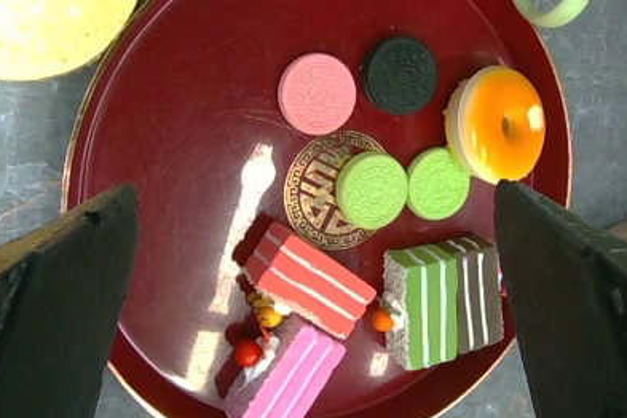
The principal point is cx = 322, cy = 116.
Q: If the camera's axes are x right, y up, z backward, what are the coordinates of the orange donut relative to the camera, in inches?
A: [4.0, -0.2, -14.2]
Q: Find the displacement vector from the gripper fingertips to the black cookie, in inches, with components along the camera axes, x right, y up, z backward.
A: [1.8, 1.7, -8.2]
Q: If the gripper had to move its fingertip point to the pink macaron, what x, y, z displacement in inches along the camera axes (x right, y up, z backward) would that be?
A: [0.0, 1.3, -7.7]
